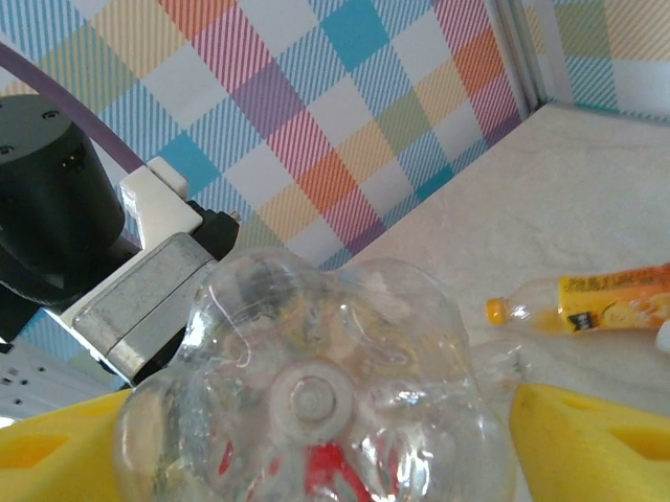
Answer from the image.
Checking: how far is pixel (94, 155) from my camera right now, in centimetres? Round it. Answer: 18 centimetres
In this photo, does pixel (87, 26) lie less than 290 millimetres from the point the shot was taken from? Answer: no
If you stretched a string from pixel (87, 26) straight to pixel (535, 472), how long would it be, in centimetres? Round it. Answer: 66 centimetres
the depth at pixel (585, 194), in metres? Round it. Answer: 0.56 metres
